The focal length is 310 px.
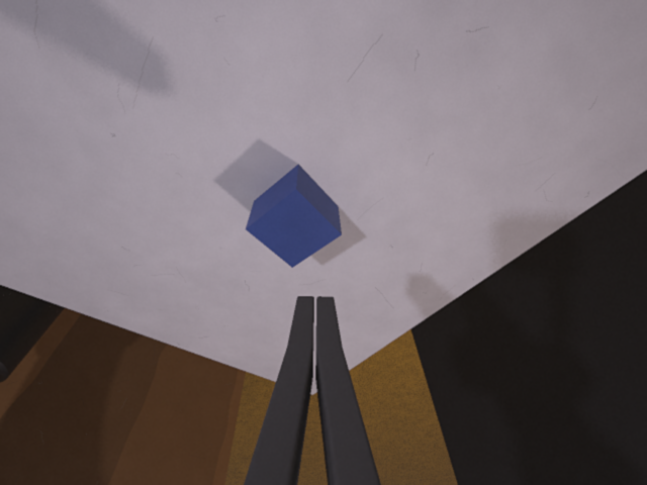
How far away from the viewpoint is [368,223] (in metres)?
0.26

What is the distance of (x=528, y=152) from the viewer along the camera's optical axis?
8.91 inches

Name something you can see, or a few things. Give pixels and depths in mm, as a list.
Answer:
- block (294, 217): 209 mm

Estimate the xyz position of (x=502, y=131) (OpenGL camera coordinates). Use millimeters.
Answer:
(126, 78, -217)

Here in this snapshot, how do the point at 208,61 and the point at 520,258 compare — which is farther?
the point at 520,258

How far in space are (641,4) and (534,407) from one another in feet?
1.72

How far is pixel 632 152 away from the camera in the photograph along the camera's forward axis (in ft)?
0.75

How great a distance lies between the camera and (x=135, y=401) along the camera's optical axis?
53.0 cm

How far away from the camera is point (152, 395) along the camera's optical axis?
55.1 cm

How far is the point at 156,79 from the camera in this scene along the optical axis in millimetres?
191

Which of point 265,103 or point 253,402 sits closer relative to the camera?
point 265,103

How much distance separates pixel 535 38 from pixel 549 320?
1.646 feet

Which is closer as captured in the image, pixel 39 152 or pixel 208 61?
pixel 208 61

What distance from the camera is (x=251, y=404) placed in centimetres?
198.8

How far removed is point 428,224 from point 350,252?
7.1 centimetres

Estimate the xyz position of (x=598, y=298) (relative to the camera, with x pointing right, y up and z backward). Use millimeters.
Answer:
(435, -89, -487)

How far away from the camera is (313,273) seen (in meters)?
0.29

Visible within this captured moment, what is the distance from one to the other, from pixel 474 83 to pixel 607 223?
1.695 feet
